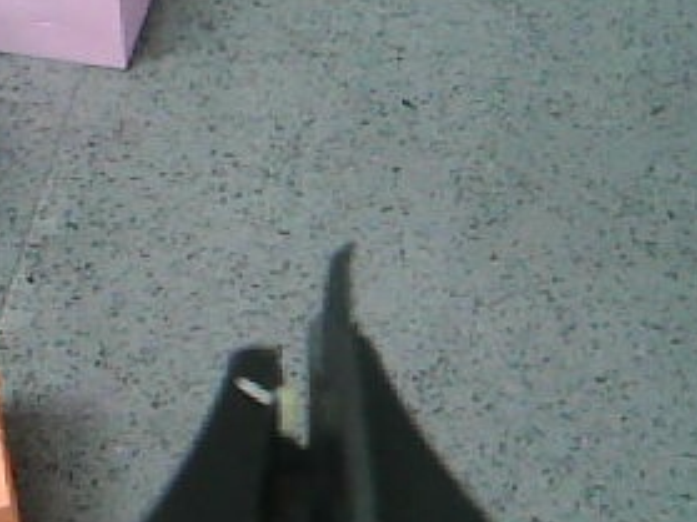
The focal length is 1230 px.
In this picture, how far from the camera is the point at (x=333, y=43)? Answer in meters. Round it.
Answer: 0.47 m
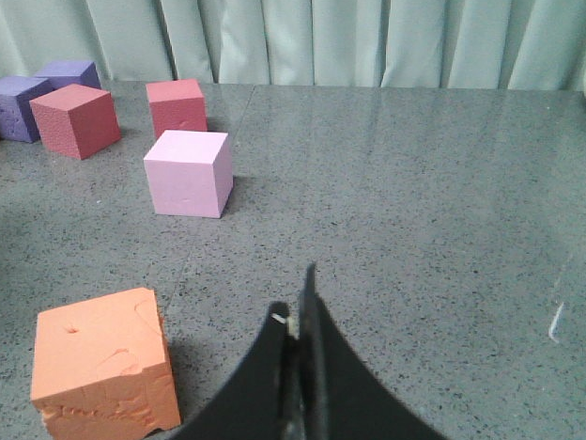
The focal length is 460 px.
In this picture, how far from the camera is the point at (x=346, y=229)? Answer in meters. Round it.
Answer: 0.42 m
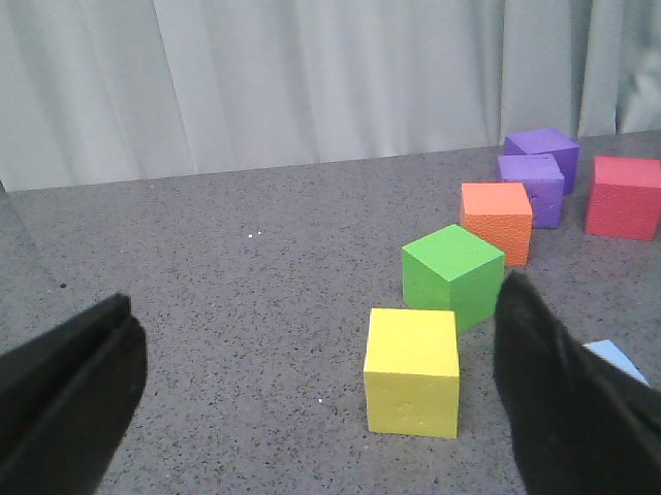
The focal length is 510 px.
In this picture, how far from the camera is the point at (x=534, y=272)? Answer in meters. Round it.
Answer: 0.48 m
